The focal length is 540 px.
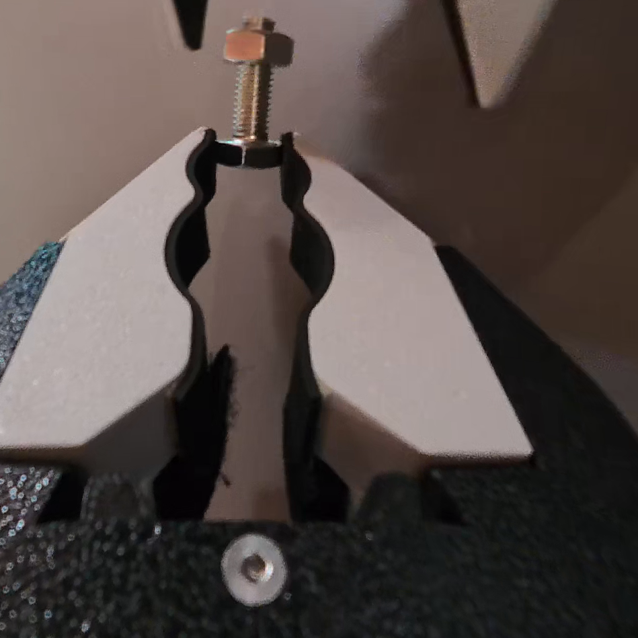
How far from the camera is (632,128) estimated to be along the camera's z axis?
0.114 meters

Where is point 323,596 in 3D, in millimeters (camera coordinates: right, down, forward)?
(0, 23, 55)

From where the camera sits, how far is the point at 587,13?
118 mm

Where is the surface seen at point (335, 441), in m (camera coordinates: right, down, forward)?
(0.001, 0.015, 0.078)

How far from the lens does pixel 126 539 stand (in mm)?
56

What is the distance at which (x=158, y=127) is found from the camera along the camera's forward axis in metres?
0.184

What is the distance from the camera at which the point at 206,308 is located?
166 millimetres

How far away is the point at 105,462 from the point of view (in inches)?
2.66

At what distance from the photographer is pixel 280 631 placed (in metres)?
0.053

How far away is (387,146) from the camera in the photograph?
140 millimetres

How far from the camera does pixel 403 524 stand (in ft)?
0.212

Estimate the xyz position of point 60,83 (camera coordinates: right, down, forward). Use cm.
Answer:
(-11.9, -10.8, 21.9)
